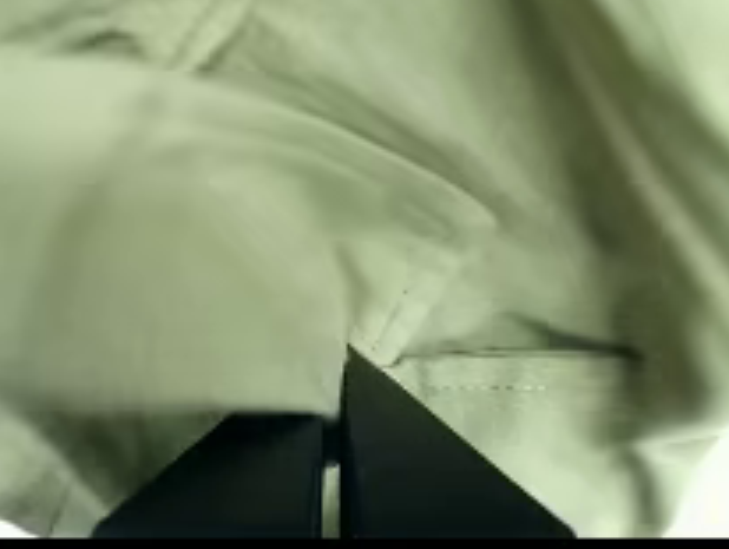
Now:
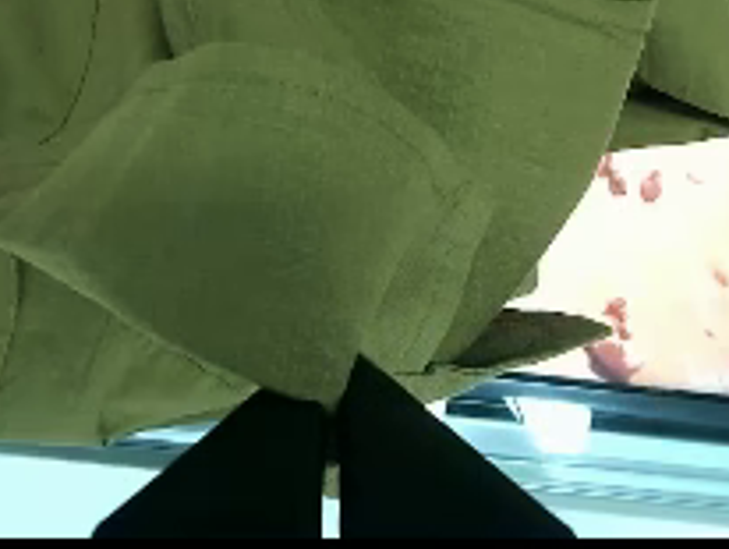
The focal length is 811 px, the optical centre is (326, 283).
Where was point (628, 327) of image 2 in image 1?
out of view
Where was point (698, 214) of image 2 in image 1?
out of view
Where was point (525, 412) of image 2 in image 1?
out of view
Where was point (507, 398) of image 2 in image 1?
out of view
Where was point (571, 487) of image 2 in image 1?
out of view
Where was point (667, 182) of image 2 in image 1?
out of view
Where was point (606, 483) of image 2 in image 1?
out of view
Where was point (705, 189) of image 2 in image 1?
out of view
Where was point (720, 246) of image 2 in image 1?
out of view
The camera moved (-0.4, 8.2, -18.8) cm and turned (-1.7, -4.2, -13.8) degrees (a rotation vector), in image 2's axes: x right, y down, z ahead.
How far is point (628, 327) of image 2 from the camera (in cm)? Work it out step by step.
Match in image 1: out of view, so can't triangulate
Depth ≈ 40.4 cm
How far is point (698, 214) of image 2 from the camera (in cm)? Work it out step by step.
Match in image 1: out of view, so can't triangulate
Depth ≈ 38.2 cm
